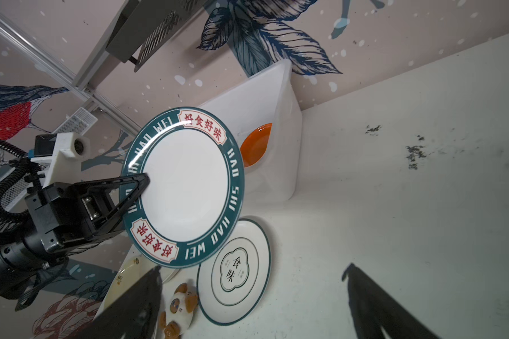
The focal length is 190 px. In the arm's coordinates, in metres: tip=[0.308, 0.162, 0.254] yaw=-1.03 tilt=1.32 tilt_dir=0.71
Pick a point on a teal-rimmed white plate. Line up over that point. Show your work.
Teal-rimmed white plate: pixel (181, 219)
Going straight down, the gripper lands at: (361, 336)
Gap right in the image ≈ -0.131 m
Gap up in the image ≈ 0.096 m
Image right, in the arm's axes = (cos(yaw), sin(yaw)) = (cos(-1.03), sin(-1.03)) = (0.515, -0.857)
Image up, in the arm's axes = (-sin(yaw), cos(yaw)) = (0.857, 0.515)
Move = gap right · image right + gap up · image up = -0.131 · (0.515, -0.857) + 0.096 · (0.857, 0.515) = (0.015, 0.162) m
Target = tip + move = (0.308, 0.162) + (0.015, 0.162) = (0.323, 0.324) m
Length of the move = √(0.015² + 0.162²) = 0.163 m
Lined up before the move (within 0.02 m)? 0.163 ≥ 0.02, so no
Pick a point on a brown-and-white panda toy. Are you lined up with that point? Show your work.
Brown-and-white panda toy: pixel (175, 318)
Going straight down, the gripper lands at: (361, 336)
Gap right in the image ≈ -0.308 m
Gap up in the image ≈ 0.043 m
Image right, in the arm's axes = (cos(yaw), sin(yaw)) = (cos(-1.03), sin(-1.03)) = (0.515, -0.857)
Image up, in the arm's axes = (-sin(yaw), cos(yaw)) = (0.857, 0.515)
Move = gap right · image right + gap up · image up = -0.308 · (0.515, -0.857) + 0.043 · (0.857, 0.515) = (-0.122, 0.286) m
Target = tip + move = (0.308, 0.162) + (-0.122, 0.286) = (0.186, 0.448) m
Length of the move = √((-0.122)² + 0.286²) = 0.311 m
Lined up (within 0.02 m)? 0.311 ≥ 0.02, so no
